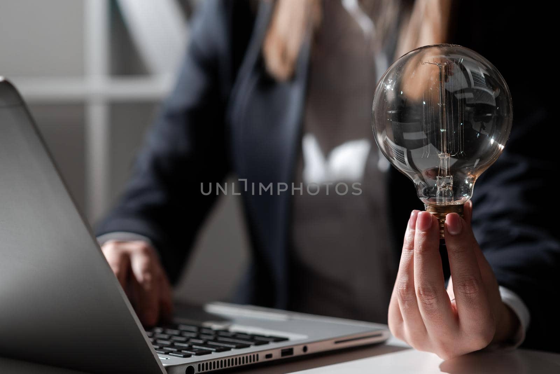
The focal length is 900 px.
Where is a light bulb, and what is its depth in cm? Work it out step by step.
Location: (442, 121)
Edge pixels: (441, 44), (442, 235)
Apparent size = √((442 − 441)² + (235 − 44)²) = 191 px
Actual size ≈ 13.5 cm
Depth = focal length × actual size / apparent size = 900 × 13.5 / 191 = 63.6 cm
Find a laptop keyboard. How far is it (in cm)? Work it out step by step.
Location: (201, 340)
Edge pixels: (150, 340), (287, 340)
Apparent size = 287 − 150 = 137 px
Actual size ≈ 10.6 cm
Depth = focal length × actual size / apparent size = 900 × 10.6 / 137 = 69.6 cm
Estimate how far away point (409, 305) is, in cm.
64.8
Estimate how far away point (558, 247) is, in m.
0.832
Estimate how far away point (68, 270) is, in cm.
59.0
